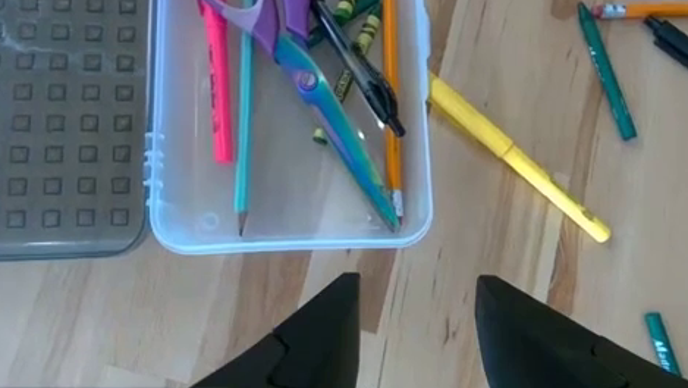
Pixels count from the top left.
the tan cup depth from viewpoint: can't see any tan cup
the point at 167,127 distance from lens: 263 mm
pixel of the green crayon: 608,74
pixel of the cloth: not in this picture
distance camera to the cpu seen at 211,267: not in view
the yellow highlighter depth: 256 mm
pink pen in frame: true
